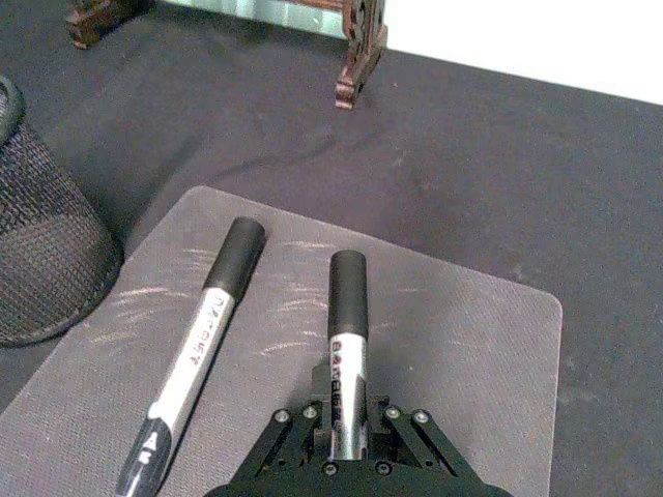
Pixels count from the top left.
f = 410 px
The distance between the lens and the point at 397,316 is 21.1 centimetres.
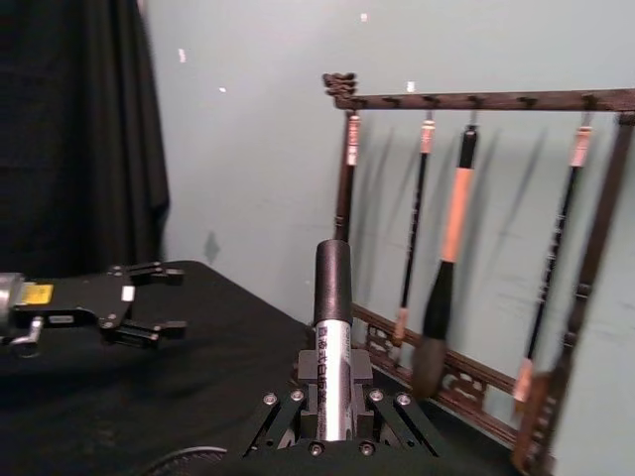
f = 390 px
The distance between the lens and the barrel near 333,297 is 16.4 centimetres.
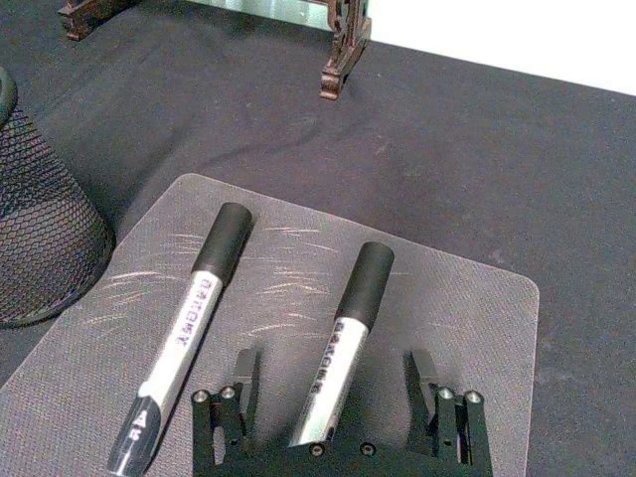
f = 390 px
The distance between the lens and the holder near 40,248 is 17.6 centimetres.
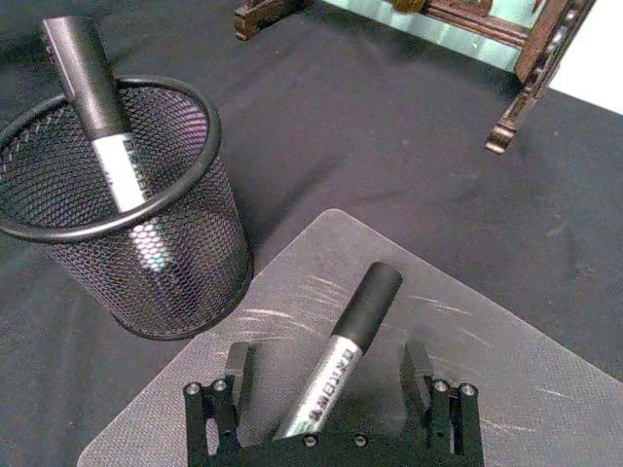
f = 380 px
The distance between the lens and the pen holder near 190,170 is 12.9 centimetres.
